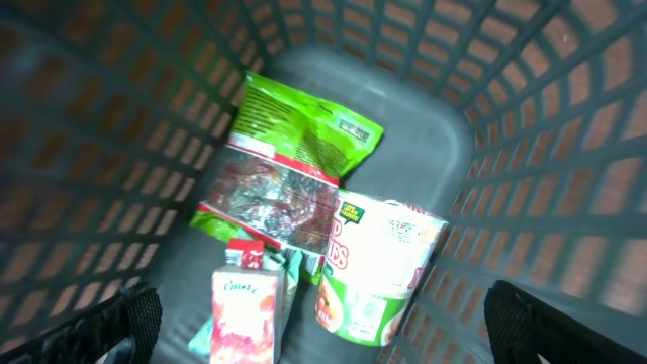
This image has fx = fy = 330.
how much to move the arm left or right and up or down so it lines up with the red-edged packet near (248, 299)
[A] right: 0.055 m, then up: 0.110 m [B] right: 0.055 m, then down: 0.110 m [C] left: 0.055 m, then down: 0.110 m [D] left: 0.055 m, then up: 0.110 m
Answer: C
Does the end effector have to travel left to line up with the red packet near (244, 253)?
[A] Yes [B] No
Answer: A
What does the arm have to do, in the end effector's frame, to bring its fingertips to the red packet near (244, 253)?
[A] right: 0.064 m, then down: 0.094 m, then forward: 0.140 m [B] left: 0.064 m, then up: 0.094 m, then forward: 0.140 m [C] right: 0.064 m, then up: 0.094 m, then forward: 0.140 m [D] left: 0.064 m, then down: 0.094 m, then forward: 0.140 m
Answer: D
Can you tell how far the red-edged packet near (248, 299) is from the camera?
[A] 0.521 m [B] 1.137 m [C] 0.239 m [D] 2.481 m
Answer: C
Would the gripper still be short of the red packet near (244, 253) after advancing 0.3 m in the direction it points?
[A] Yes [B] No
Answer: B
